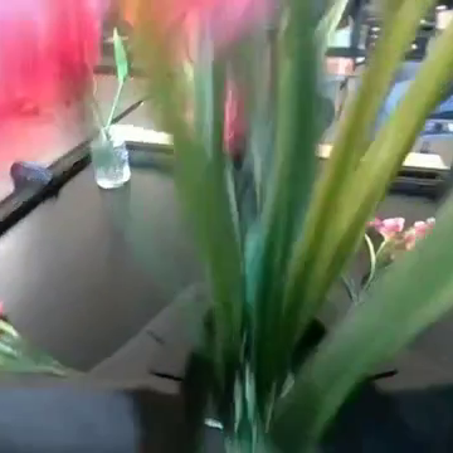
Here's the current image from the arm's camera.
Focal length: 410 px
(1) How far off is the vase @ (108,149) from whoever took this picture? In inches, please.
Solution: 29.6 inches
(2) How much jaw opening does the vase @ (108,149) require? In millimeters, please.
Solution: 67 millimeters
